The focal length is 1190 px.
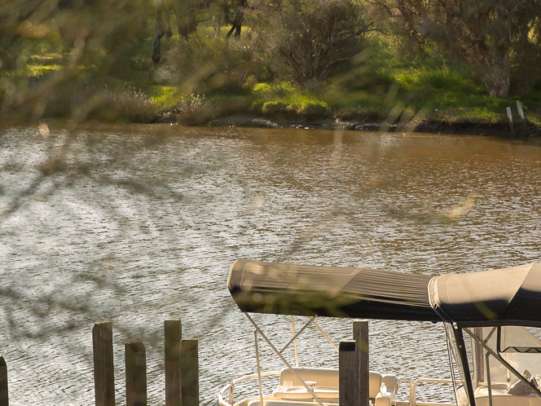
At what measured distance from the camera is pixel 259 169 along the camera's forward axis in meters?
37.9

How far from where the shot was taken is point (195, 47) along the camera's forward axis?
327 cm

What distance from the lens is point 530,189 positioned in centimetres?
3788

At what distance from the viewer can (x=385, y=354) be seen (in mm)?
20808

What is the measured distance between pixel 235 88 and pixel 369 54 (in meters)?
7.52

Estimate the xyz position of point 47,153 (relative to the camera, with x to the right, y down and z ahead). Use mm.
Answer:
(-603, -132, 3235)

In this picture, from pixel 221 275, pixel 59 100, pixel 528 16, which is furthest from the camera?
pixel 528 16

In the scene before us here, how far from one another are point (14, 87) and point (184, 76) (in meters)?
0.54

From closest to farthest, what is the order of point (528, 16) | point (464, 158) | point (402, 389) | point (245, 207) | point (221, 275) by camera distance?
point (402, 389) < point (221, 275) < point (245, 207) < point (464, 158) < point (528, 16)

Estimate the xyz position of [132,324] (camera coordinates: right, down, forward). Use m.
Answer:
(-1.79, 1.57, 15.33)

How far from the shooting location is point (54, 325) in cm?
343

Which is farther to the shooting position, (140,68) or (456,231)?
(456,231)

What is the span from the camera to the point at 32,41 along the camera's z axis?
3.20m

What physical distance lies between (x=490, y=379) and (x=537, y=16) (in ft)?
133

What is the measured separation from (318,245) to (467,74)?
29398 millimetres

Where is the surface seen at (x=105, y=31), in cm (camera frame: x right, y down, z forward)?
(-41, -43, 301)

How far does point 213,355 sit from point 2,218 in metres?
17.4

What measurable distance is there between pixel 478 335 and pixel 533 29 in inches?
1692

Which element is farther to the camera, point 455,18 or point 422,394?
point 455,18

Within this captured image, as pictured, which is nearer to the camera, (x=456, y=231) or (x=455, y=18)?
(x=456, y=231)

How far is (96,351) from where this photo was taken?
1246 centimetres

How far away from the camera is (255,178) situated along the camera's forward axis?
35.2 meters

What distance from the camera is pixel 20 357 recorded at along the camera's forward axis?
18997mm
